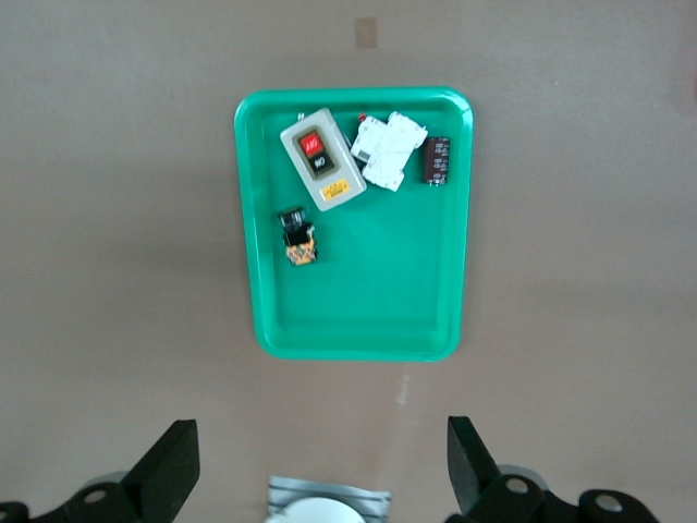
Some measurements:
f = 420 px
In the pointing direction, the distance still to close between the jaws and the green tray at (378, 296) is 38.9cm.
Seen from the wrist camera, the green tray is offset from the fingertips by 4.4cm right.
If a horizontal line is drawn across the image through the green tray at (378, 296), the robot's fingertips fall below it.
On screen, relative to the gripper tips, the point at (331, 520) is lower.
